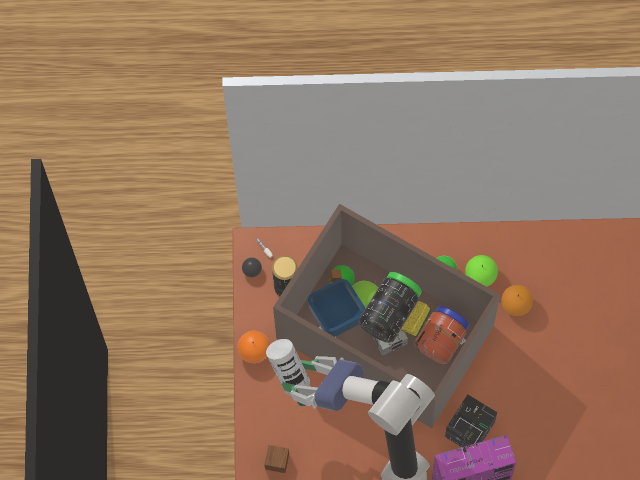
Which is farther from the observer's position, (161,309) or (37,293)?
(161,309)

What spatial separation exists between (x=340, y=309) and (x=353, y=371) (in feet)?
0.903

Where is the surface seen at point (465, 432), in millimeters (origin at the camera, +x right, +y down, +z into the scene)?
(297, 393, 4778)

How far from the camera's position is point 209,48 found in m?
6.176

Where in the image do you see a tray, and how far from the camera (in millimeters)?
[336,307], 4882 millimeters

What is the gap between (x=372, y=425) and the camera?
4873mm

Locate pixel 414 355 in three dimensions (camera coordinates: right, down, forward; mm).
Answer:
(199, 243, 4918)

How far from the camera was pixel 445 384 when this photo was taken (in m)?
4.672

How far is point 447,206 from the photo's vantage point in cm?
568.3

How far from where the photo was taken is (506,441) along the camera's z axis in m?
4.653

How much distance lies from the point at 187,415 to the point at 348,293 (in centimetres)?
108.5

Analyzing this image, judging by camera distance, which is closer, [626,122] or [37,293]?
[37,293]

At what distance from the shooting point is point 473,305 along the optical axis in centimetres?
485.7

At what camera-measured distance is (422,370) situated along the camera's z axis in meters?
4.907

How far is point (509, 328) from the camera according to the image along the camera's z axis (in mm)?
4937

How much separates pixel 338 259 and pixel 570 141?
661 millimetres

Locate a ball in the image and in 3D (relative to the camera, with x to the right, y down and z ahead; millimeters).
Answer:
[251, 267], at (-145, 58, 4944)

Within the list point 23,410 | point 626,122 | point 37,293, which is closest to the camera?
point 37,293

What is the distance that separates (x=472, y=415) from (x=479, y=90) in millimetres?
709
